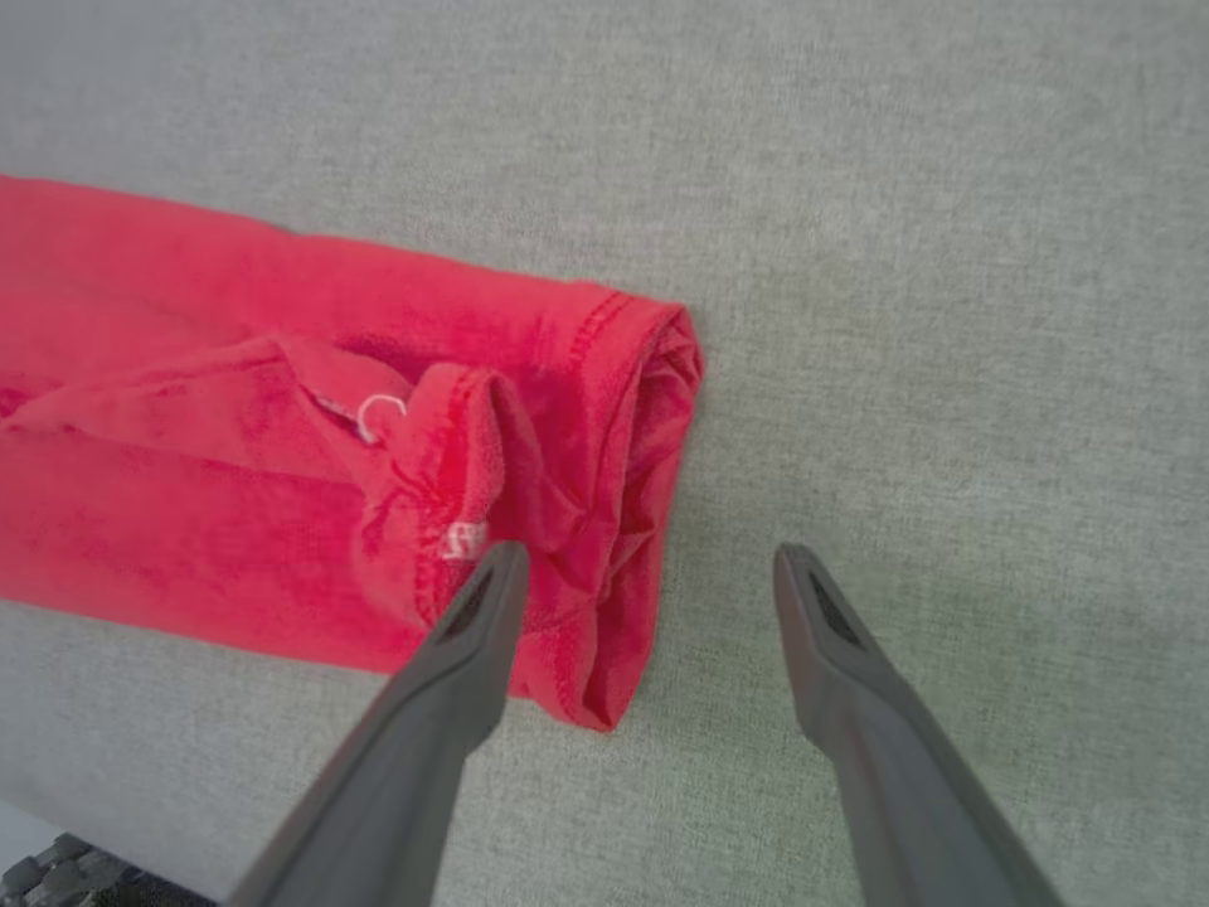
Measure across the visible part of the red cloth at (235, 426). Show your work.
Physical size: about 12.6 cm
Edge pixels: (192, 637), (277, 229)
Size in pixels = sqrt((277 - 192)^2 + (637 - 229)^2) = 417 px
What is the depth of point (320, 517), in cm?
17.2
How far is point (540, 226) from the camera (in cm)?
18.3
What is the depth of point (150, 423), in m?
0.172
